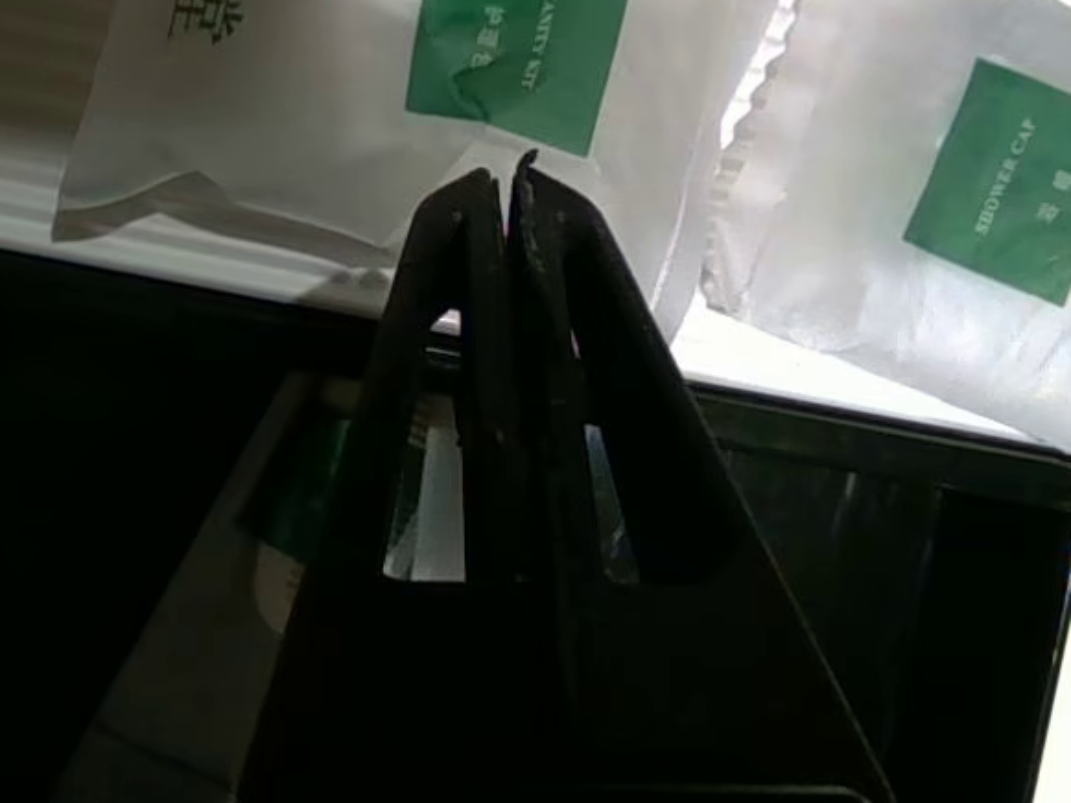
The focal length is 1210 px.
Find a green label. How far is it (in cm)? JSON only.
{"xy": [1038, 172], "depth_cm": 17.9}
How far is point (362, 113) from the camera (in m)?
0.169
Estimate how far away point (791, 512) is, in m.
0.247
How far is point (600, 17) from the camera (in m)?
0.175
